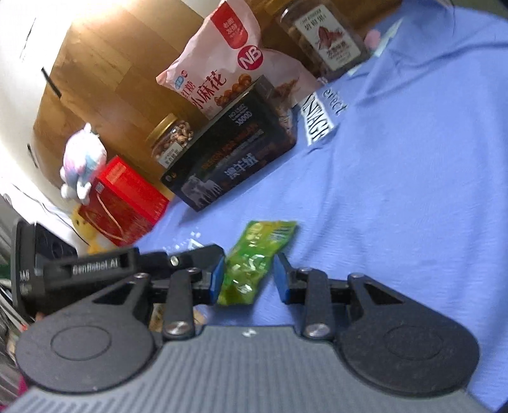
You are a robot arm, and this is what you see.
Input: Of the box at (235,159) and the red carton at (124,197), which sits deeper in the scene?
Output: red carton
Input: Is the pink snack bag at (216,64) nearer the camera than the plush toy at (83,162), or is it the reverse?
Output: pink snack bag
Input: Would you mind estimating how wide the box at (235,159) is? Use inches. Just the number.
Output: 3.3
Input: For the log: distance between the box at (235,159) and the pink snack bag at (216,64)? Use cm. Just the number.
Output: 18.6
